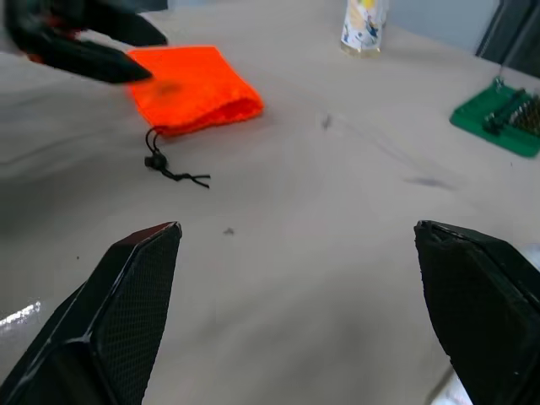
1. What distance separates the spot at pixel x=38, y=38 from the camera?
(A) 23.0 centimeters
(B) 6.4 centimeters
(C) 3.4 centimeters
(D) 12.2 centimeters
A
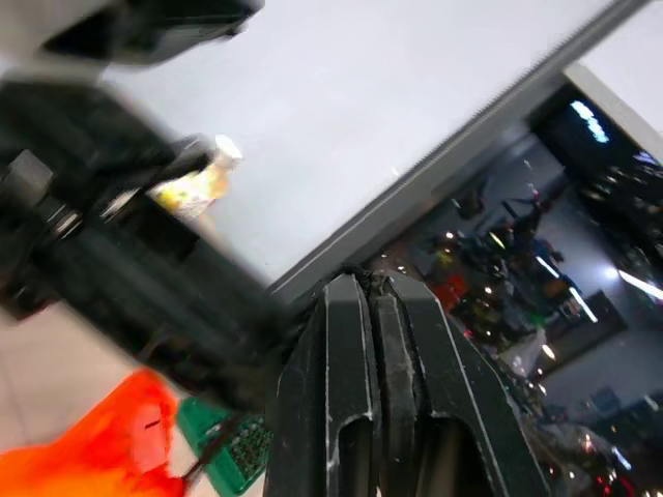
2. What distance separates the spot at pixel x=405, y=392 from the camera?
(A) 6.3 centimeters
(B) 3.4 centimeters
A
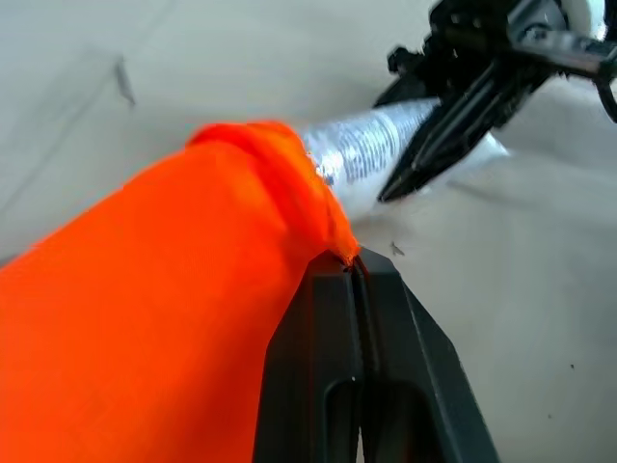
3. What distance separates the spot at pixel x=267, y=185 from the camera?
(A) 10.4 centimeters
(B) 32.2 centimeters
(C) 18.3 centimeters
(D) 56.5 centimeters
A
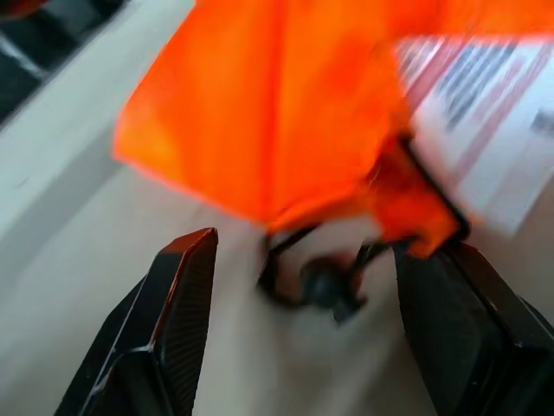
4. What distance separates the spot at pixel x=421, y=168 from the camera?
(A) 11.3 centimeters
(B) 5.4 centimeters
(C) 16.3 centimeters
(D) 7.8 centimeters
D
